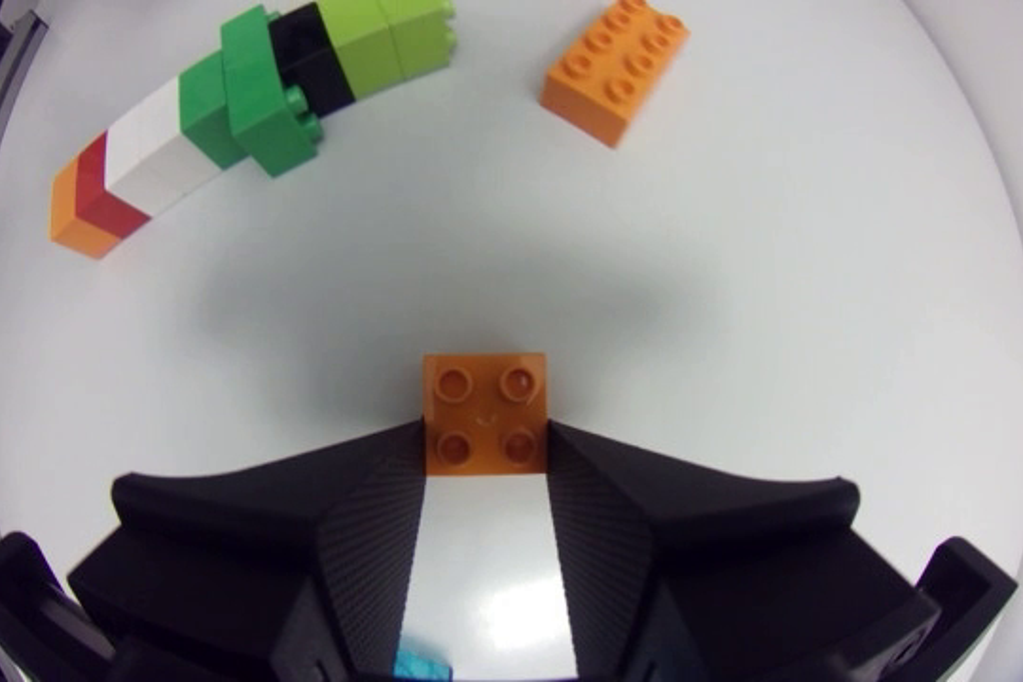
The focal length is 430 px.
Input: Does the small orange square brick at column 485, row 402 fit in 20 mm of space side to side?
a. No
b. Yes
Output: a. No
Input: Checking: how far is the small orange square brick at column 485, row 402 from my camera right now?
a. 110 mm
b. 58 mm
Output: a. 110 mm
